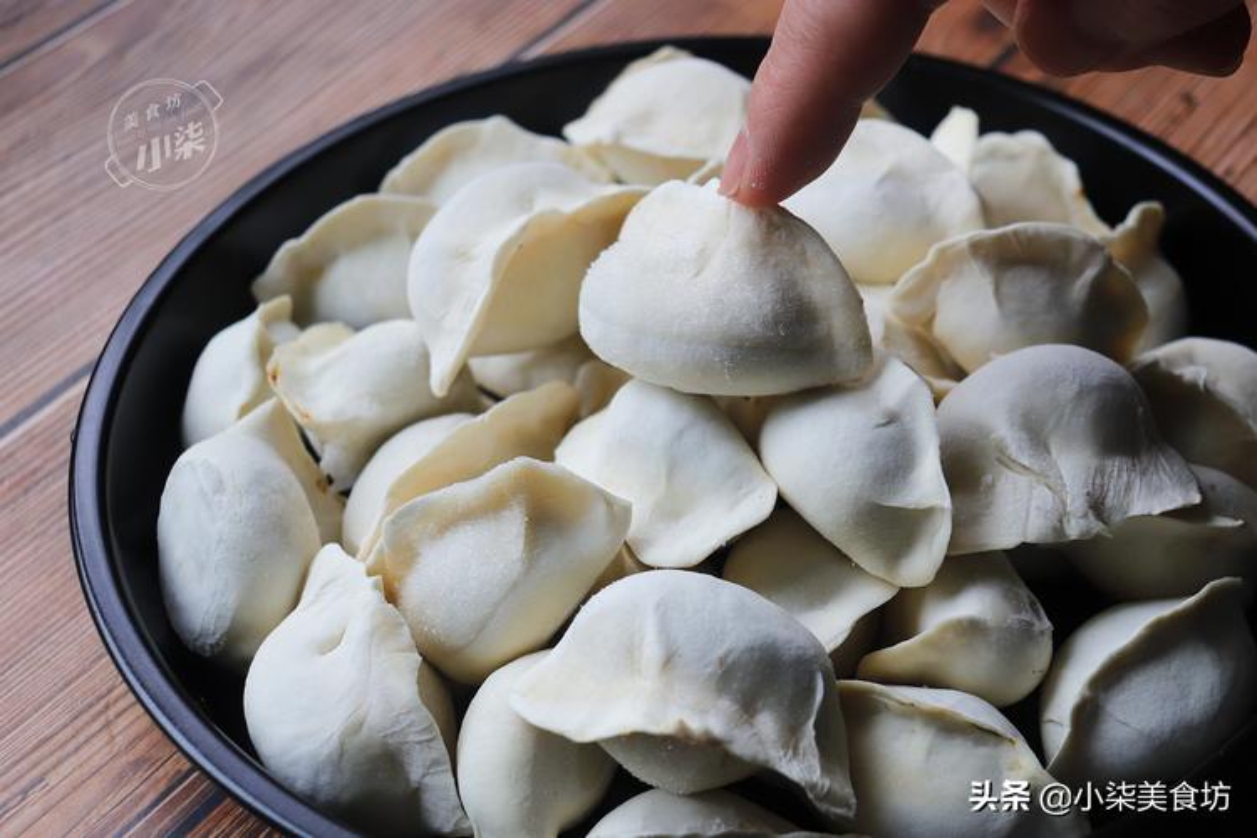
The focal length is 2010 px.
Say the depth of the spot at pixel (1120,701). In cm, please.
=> 45.2cm
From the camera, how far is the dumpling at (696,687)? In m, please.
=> 0.417m
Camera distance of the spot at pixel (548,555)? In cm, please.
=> 45.6cm
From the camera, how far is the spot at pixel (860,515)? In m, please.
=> 0.456m
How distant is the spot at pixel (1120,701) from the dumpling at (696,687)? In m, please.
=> 0.103m
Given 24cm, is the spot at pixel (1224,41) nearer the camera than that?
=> no
